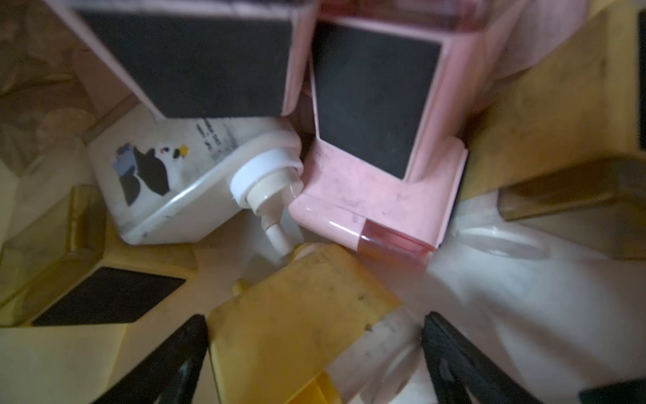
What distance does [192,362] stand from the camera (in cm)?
8.5

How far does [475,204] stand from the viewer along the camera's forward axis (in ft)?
0.352

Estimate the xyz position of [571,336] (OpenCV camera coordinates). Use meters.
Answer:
(0.131, 0.067, 0.117)

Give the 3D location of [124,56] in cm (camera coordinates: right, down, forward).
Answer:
(-4.9, -3.3, 5.7)

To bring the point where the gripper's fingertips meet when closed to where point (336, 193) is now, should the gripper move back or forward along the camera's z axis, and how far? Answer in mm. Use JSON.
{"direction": "forward", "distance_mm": 23}

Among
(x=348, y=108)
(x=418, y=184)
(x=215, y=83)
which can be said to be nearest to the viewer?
(x=215, y=83)

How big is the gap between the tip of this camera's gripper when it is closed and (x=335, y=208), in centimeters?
5.2

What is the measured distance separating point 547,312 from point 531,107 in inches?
4.05

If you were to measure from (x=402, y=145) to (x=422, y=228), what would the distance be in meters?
0.040

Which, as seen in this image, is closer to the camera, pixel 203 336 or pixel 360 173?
pixel 203 336

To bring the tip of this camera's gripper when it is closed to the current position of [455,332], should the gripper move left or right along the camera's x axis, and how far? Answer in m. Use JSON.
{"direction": "right", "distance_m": 0.049}

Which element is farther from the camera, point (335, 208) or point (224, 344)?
point (335, 208)

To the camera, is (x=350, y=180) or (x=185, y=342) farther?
(x=350, y=180)

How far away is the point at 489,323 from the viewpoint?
12.7cm

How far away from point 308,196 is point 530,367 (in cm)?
14.3

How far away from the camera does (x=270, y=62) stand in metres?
0.065

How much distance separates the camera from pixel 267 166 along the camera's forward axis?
97 mm

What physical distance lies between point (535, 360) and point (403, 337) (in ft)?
0.309

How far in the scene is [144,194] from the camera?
97 millimetres

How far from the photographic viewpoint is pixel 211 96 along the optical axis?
0.237 feet

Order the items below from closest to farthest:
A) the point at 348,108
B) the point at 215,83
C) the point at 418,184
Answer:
1. the point at 215,83
2. the point at 348,108
3. the point at 418,184

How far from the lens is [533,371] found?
11.7 cm

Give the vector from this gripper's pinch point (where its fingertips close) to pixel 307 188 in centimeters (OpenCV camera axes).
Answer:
(-0.6, -5.6, 2.6)

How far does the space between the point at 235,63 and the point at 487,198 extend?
0.370 ft

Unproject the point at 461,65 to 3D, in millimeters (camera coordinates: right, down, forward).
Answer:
(38, -32, 59)

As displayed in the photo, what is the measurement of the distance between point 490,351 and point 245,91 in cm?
16.8

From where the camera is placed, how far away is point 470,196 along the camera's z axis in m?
0.111
